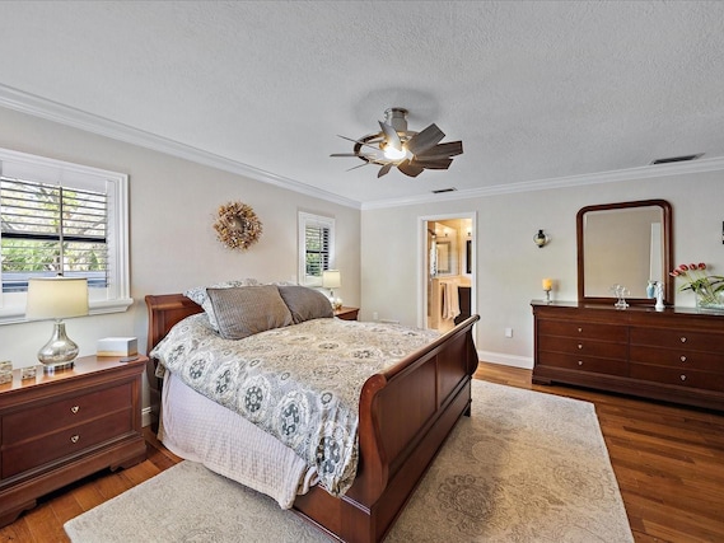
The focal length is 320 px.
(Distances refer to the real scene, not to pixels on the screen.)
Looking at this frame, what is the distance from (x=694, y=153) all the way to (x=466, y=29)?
3.08 meters

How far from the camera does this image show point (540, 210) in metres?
4.06

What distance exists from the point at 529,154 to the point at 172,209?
11.4 ft

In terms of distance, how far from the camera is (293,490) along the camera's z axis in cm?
163

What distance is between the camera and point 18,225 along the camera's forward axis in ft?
7.45

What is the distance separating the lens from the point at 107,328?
8.77ft

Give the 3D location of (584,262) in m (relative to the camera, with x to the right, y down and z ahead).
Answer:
(2.77, -0.11, 3.80)

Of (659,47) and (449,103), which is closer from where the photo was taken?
(659,47)

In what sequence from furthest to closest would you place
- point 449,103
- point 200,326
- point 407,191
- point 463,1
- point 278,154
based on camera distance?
1. point 407,191
2. point 278,154
3. point 200,326
4. point 449,103
5. point 463,1

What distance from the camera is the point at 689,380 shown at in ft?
9.50

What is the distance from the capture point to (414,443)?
186 cm

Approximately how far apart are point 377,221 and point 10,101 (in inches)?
162

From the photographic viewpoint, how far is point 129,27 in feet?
5.20

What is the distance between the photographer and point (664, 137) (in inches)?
103

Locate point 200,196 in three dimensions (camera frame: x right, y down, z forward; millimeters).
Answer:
(-1596, -752, 3280)

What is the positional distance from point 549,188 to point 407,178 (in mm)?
1834

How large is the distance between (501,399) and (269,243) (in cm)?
315

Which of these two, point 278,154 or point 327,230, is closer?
point 278,154

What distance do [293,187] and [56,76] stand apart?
2.40 m

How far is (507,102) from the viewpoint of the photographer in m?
2.13

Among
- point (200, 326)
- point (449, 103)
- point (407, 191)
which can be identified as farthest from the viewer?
point (407, 191)

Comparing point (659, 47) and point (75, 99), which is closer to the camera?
point (659, 47)

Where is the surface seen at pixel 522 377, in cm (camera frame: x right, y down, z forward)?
(200, 131, 386)
